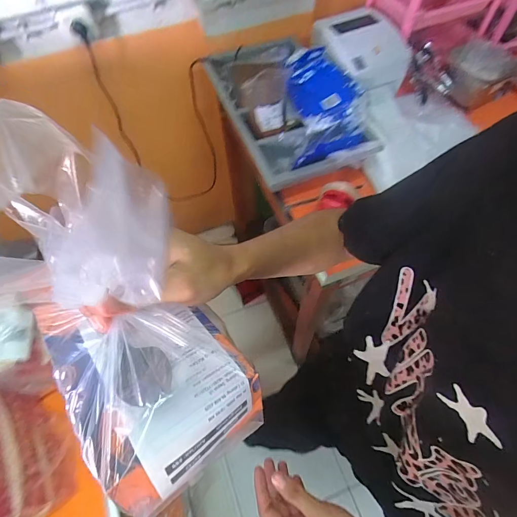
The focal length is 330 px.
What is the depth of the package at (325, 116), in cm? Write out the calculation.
Edge pixels: (313, 47), (321, 161)
Real size ≈ 26.6 cm
Apparent size = √((321 - 313)² + (161 - 47)²) = 114 px
Depth = focal length × real size / apparent size = 330 × 26.6 / 114 = 77.0 cm
